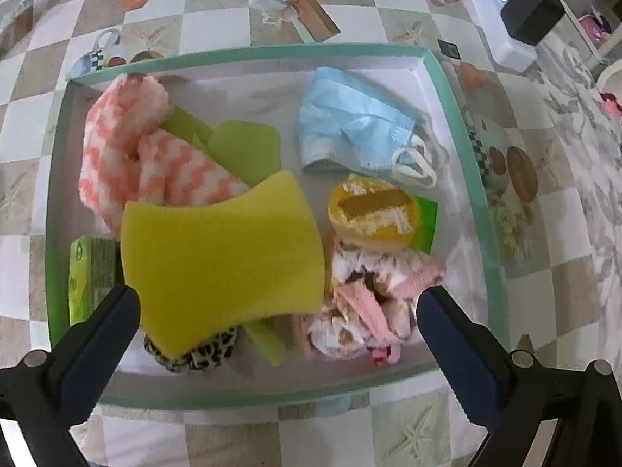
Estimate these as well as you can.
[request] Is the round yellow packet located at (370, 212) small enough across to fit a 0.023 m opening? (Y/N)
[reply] N.
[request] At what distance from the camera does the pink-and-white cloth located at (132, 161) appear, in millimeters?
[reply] 180 mm.
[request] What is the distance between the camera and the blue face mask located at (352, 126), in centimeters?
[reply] 22.1 cm.
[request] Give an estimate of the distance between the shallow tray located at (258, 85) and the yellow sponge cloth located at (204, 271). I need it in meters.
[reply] 0.159 m.
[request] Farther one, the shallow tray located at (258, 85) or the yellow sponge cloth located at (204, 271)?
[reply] The shallow tray.
